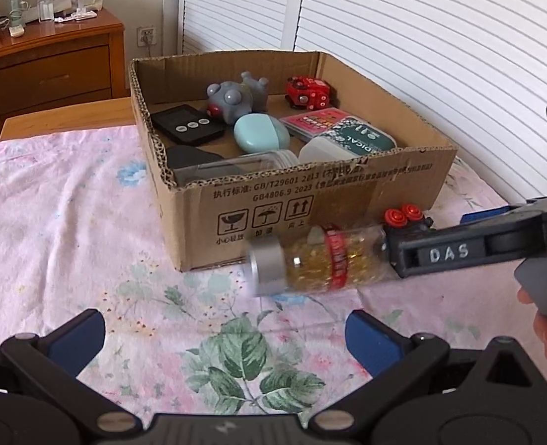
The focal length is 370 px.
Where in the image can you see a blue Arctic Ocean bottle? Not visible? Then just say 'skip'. skip
Point to a bottle, then give the depth in m. Not visible? Then just say 'skip'. [317, 259], 0.230m
Is there a flowered cloth in this image? yes
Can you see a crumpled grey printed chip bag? no
